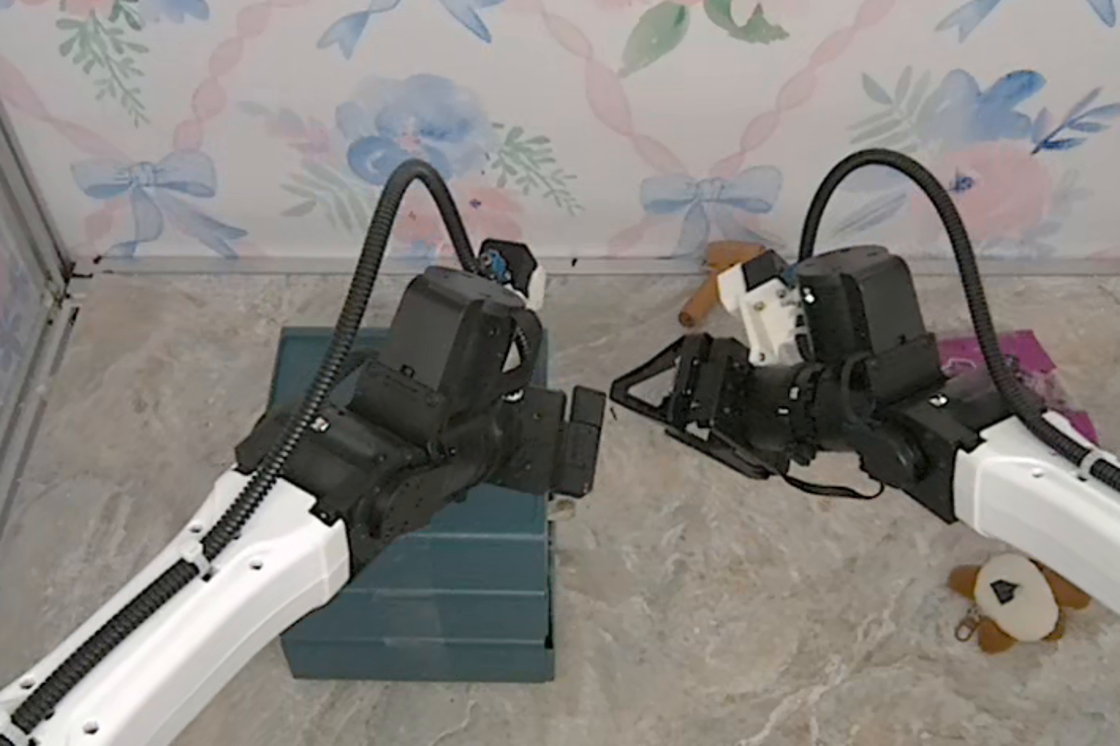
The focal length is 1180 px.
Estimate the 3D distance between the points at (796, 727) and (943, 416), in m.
0.37
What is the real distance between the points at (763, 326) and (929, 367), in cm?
14.4
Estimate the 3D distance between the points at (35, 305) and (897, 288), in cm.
95.4
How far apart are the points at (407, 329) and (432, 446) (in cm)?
6.1
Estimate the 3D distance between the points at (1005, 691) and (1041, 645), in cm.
5.2
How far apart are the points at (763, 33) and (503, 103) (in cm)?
24.8
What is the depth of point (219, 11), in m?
1.05
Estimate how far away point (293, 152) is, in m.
1.16
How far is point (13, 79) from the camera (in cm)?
109.1
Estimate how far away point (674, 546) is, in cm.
102.9
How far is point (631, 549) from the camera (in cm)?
102.6
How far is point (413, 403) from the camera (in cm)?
59.4
